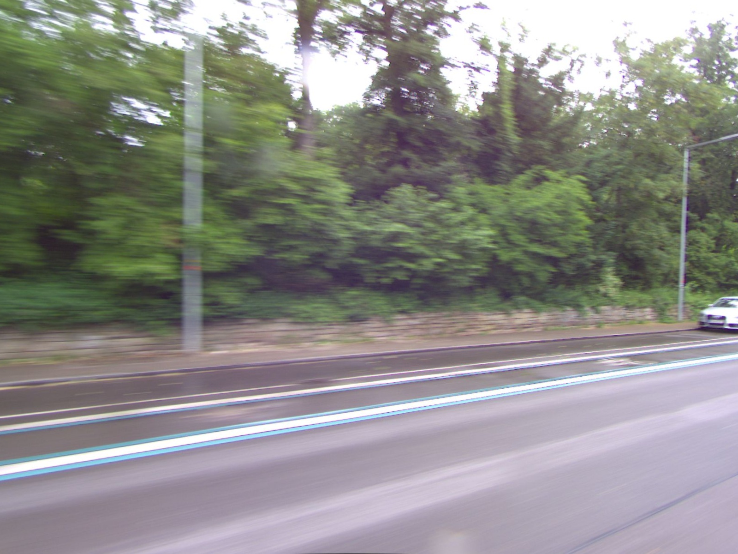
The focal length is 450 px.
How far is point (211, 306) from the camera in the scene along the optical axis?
429 inches

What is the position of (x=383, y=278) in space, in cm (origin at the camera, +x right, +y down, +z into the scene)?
(41, 3, 1326)

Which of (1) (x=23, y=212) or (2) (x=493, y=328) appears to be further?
(2) (x=493, y=328)

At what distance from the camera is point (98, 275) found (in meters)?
10.8

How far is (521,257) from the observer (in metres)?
16.4

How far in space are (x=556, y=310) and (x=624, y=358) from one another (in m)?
8.54

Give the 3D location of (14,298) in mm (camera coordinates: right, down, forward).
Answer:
(-7160, 405, 8932)

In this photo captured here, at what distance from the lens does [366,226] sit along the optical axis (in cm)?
1276

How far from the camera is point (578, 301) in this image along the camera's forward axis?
62.6 feet

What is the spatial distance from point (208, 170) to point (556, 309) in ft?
46.4

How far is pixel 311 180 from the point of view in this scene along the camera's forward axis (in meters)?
11.3

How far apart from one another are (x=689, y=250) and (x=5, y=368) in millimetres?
30400

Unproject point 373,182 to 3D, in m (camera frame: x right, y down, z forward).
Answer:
(0.18, -3.83, 19.14)

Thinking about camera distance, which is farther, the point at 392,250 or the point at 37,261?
the point at 392,250

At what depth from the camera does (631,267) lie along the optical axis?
23347mm

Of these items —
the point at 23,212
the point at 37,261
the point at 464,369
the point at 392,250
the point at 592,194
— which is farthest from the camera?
the point at 592,194

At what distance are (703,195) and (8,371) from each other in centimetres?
3430

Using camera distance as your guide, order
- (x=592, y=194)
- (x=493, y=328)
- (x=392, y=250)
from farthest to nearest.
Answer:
(x=592, y=194) > (x=493, y=328) > (x=392, y=250)

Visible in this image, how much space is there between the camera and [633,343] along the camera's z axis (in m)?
13.6

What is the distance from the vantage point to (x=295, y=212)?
36.6ft

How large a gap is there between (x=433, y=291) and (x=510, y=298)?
365 centimetres

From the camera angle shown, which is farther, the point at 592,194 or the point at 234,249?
the point at 592,194

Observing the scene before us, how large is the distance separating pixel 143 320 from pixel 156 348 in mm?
692
